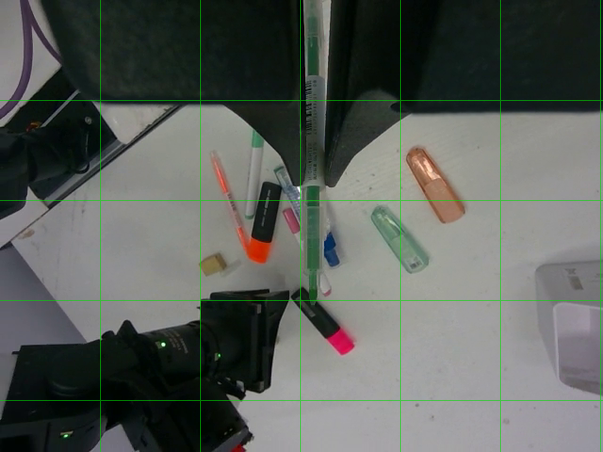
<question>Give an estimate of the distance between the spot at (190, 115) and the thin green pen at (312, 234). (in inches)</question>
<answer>About 14.2 in apart.</answer>
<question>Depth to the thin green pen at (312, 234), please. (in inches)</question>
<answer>5.2 in, roughly.</answer>
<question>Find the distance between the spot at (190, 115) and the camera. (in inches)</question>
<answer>Estimated at 17.3 in.</answer>
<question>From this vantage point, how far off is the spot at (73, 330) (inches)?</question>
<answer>I'd estimate 27.6 in.</answer>
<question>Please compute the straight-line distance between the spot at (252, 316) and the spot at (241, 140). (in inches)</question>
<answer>Roughly 7.9 in in a straight line.</answer>
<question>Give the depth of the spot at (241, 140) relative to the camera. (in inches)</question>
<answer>Depth: 17.0 in.</answer>
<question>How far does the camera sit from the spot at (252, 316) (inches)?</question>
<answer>About 14.8 in from the camera.</answer>
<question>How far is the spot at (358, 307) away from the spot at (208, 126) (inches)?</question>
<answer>Best guess: 11.4 in.</answer>
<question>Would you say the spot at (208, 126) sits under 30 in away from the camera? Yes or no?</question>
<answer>Yes.</answer>
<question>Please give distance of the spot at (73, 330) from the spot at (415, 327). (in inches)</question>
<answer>About 24.9 in.</answer>
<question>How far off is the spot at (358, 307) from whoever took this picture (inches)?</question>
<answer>The spot at (358, 307) sits about 18.4 in away.</answer>
